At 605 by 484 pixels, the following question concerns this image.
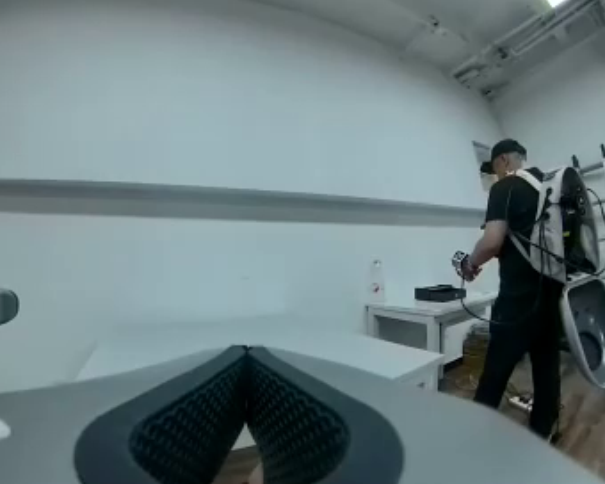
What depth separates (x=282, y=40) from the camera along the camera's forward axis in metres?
1.699

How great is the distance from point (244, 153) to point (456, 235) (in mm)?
2017

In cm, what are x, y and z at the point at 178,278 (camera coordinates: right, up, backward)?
(-65.7, -20.5, -134.0)

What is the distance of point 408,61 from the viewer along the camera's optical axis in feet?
7.628

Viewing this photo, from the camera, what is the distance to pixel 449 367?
229.0 cm

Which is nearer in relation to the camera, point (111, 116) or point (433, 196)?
point (111, 116)

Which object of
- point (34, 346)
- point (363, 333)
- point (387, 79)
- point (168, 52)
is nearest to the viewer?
point (34, 346)

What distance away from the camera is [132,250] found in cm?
124.4

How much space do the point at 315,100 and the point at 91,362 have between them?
191.0cm

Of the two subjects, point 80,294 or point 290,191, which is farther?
point 290,191

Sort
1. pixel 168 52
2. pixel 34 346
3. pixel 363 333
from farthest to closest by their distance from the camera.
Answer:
pixel 363 333 > pixel 168 52 > pixel 34 346

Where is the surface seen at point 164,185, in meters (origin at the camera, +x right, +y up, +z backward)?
(-0.715, 0.291, -1.263)

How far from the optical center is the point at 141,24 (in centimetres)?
124.6

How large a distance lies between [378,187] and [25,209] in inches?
86.89

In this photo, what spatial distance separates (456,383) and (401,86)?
8.383 ft

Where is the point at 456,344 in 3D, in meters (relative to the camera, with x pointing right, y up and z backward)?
(1.437, -0.944, -2.339)

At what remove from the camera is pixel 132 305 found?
1.214m

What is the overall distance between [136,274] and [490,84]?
163.25 inches

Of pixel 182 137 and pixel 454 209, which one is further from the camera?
pixel 454 209

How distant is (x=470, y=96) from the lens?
2769 mm

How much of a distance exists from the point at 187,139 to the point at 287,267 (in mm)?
947

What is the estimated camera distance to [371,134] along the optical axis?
6.303 feet

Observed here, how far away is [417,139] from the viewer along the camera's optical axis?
2.156 m
